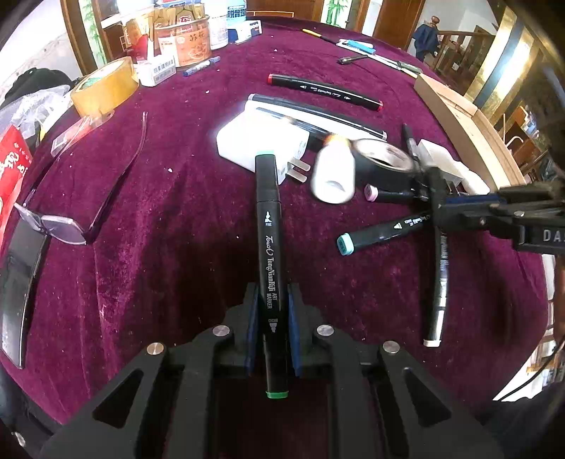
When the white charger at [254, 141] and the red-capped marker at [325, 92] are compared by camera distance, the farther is the red-capped marker.
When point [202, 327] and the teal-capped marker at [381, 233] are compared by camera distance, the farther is the teal-capped marker at [381, 233].
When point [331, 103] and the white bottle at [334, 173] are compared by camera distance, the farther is point [331, 103].
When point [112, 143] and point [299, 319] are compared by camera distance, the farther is point [112, 143].
